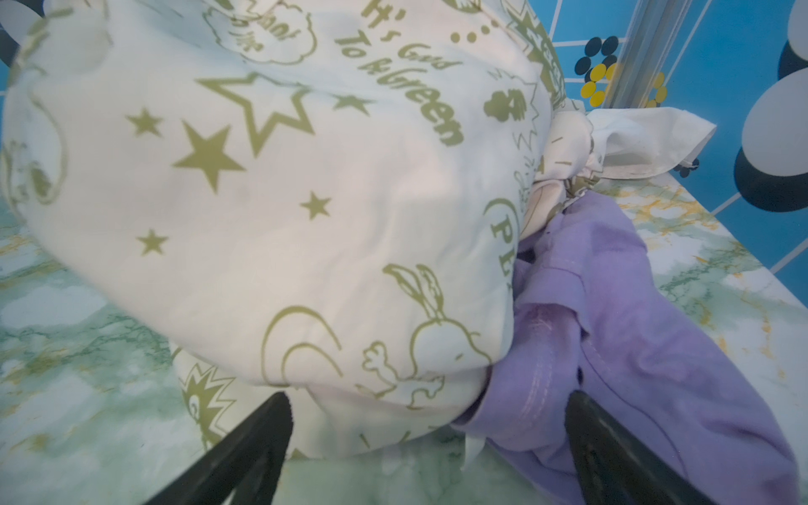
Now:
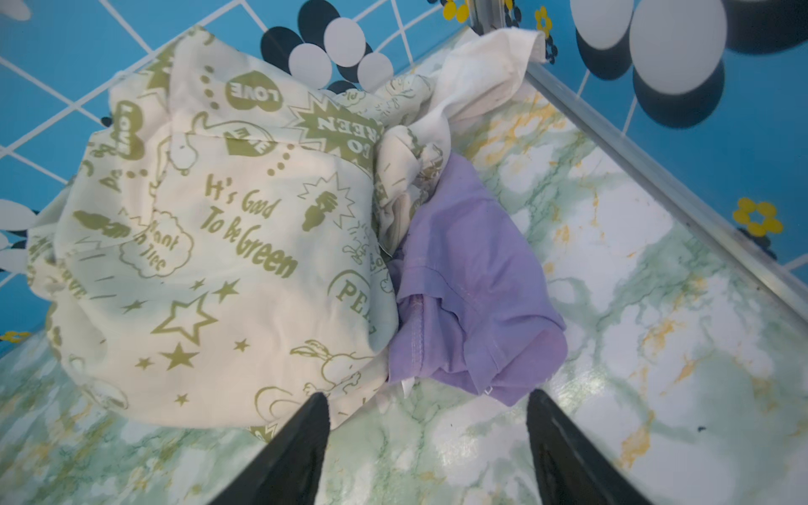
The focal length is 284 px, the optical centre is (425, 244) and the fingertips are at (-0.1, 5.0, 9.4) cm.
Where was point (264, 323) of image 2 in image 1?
[374, 191]
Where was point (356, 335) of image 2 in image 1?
[492, 306]
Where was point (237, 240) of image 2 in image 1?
[382, 74]
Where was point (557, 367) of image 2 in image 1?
out of view
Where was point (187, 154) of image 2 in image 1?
out of view
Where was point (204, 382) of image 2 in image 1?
[213, 234]
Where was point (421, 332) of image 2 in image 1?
[552, 369]
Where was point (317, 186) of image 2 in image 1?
[512, 79]
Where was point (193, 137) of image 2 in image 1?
out of view
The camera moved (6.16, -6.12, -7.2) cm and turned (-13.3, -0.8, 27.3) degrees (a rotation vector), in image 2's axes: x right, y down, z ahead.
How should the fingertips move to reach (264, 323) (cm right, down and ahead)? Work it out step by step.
In image 1: (374, 191)
Lens distortion: small
Without the rotation = (374, 191) rotated by (13.3, 0.8, -27.3) degrees = (339, 153)
Shift in y = 153 - 323 = -170 px
Pixels from centre = 153 - 244 = -91 px
Depth = (focal length · move down - pixels from centre · move ahead) / shift = (284 · (-6.12) - (-91) · (-7.2)) / (-170) = (-1738.08 - 655.2) / (-170) = -2393.28 / (-170) = 14.1 cm
Right of the camera ≈ -8.1 cm
Down from the camera ≈ 3.7 cm
From the fingertips = (right, down, depth) - fingertips = (-8.1, 3.7, 14.1) - (-0.1, 5.0, 9.4) = (-8.0, -1.3, 4.7) cm
Between the fingers? no
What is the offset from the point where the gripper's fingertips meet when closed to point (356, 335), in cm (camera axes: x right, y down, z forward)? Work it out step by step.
In image 1: (492, 306)
Lens distortion: small
Without the rotation = (492, 306) rotated by (13.3, 0.8, -27.3) degrees = (501, 204)
Shift in x = 501 - 356 = 145 px
Pixels from centre = 501 - 425 = 76 px
Depth = (focal length · move right - pixels from centre · move ahead) / shift = (284 · 6.16 - 76 · (-7.2)) / 145 = (1749.44 - (-547.2)) / 145 = 2296.64 / 145 = 15.8 cm
Right of the camera ≈ -3.9 cm
Down from the camera ≈ 4.8 cm
From the fingertips = (right, down, depth) - fingertips = (-3.9, 4.8, 15.8) - (-0.1, 5.0, 9.4) = (-3.8, -0.2, 6.4) cm
Between the fingers? no
